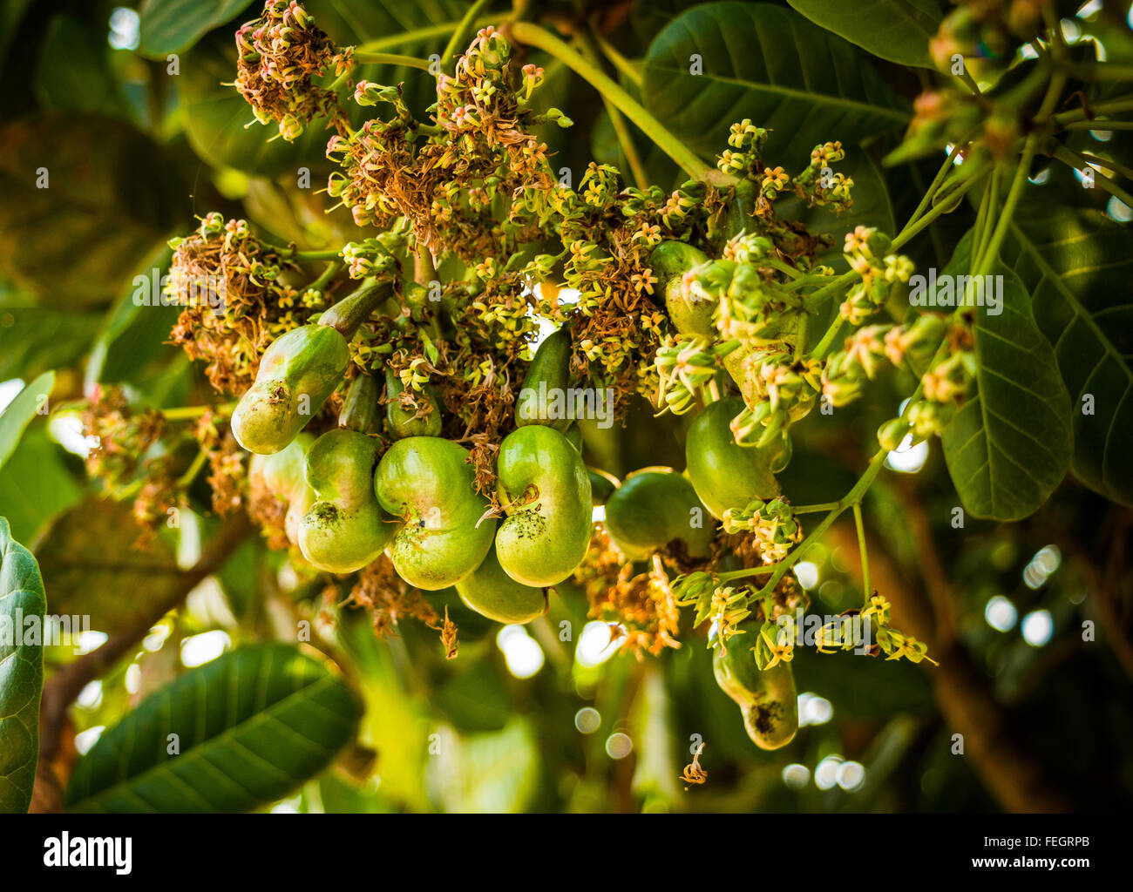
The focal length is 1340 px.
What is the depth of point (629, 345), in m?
0.267
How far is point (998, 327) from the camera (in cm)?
29.4
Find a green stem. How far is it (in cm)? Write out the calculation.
Pixel: (613, 97)
Edge pixels: (518, 22), (708, 173)
Size in pixels = √((708 - 518)² + (173 - 22)²) = 243 px
Actual size ≈ 5.5 cm
Distance = focal length × actual size / size in pixels = 1340 × 5.5 / 243 = 30.3 cm
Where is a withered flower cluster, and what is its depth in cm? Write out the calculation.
Pixel: (231, 299)
Edge pixels: (215, 212), (247, 388)
Size in pixels = √((247 - 215)² + (388 - 212)²) = 179 px
Actual size ≈ 3.7 cm
Distance = focal length × actual size / size in pixels = 1340 × 3.7 / 179 = 27.7 cm
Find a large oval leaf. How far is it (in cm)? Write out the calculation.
Pixel: (220, 737)
Edge pixels: (66, 796), (349, 692)
Size in pixels = √((349 - 66)² + (796 - 692)²) = 302 px
Actual size ≈ 9.0 cm
Distance = focal length × actual size / size in pixels = 1340 × 9.0 / 302 = 39.9 cm
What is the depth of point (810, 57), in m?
0.327
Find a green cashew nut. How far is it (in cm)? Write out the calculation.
Pixel: (301, 373)
Edge pixels: (242, 445), (376, 280)
Size in pixels = √((376 - 242)² + (445 - 280)²) = 213 px
Actual size ≈ 4.1 cm
Distance = focal length × actual size / size in pixels = 1340 × 4.1 / 213 = 25.8 cm
